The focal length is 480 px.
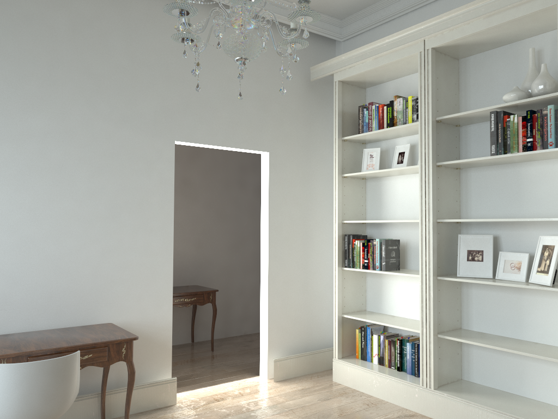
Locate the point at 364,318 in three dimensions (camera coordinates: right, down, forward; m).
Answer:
(0.71, 0.91, 4.02)

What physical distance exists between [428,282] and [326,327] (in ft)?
4.90

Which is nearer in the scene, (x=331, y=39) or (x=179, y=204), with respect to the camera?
(x=331, y=39)

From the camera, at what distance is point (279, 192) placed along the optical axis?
4380 mm

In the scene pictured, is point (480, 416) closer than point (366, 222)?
Yes

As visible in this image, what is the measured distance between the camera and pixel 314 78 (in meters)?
4.47

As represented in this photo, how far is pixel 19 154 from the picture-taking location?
3.14 metres

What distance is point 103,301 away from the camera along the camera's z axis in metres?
3.42

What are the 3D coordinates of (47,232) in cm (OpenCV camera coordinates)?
(-154, 15, 322)

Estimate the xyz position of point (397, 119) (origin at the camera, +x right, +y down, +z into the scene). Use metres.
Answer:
(0.97, -0.73, 3.94)

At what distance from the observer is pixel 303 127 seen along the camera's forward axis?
15.0ft

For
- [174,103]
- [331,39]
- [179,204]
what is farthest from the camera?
[179,204]

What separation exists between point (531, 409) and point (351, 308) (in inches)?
64.5

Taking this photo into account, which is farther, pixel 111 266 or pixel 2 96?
pixel 111 266

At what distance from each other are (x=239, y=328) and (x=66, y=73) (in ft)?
12.1

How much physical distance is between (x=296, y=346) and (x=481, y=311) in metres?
1.69

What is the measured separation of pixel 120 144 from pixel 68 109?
0.41m

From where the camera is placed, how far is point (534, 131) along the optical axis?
2.93 meters

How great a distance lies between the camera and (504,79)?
11.3 feet

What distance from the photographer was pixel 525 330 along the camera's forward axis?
3267mm

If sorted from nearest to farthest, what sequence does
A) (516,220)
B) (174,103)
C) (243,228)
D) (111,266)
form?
(516,220)
(111,266)
(174,103)
(243,228)

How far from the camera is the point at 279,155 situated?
439 cm

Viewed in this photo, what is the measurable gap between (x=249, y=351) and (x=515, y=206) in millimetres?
3112
